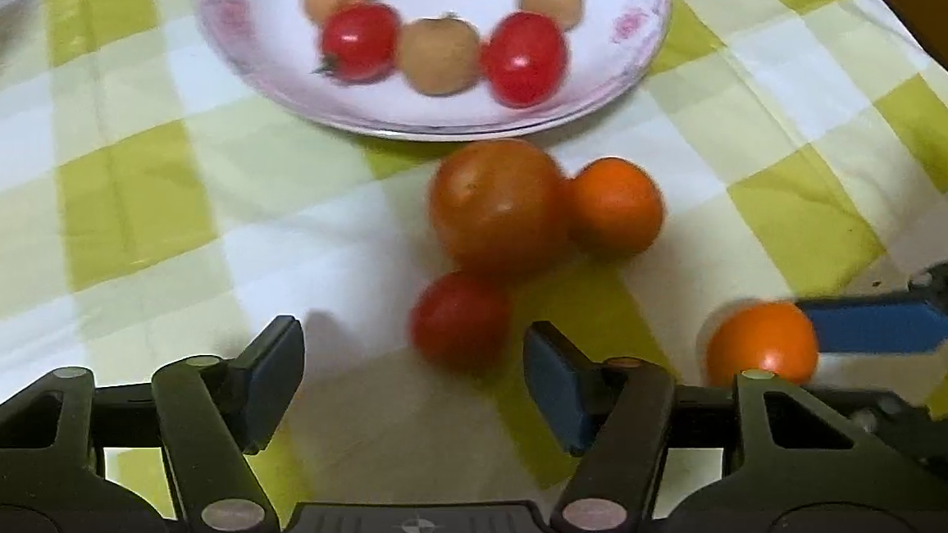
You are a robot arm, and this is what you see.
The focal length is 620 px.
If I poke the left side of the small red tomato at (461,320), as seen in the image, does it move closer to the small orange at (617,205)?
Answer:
Yes
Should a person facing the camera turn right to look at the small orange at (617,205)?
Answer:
No
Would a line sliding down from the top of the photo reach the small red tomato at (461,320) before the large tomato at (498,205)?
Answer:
No
